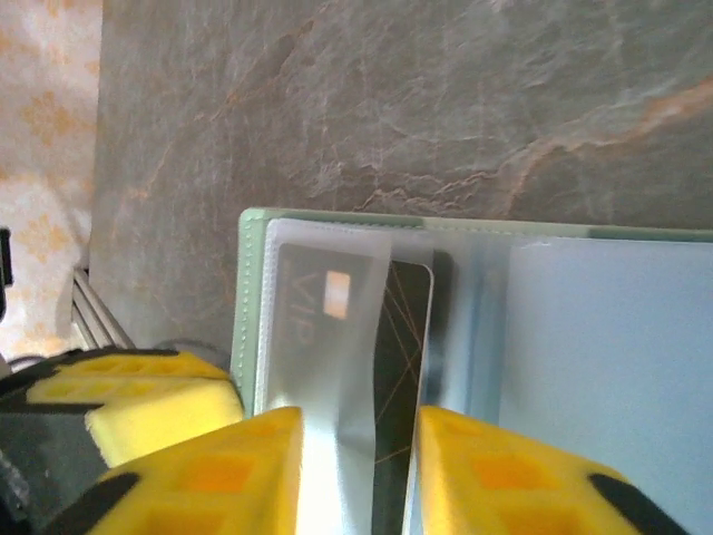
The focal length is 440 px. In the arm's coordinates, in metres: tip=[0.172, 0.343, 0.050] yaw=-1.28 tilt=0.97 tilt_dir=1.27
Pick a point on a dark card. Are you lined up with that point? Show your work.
Dark card: pixel (401, 336)
Going straight down, the gripper lands at: (403, 415)
Error right in the picture ≈ -0.002 m
Error up in the picture ≈ 0.018 m
Picture right, in the arm's axes = (cos(yaw), sin(yaw)) = (cos(-1.28), sin(-1.28)) = (0.287, -0.958)
Picture up, in the arm's axes = (-sin(yaw), cos(yaw)) = (0.958, 0.287)
Move = error right × picture right + error up × picture up = -0.002 × (0.287, -0.958) + 0.018 × (0.958, 0.287) = (0.017, 0.007) m
Target = tip + move = (0.172, 0.343) + (0.017, 0.007) = (0.189, 0.350) m
Distance to move = √(0.017² + 0.007²) = 0.018 m
Lined up (within 0.02 m)? 0.018 < 0.02, so yes
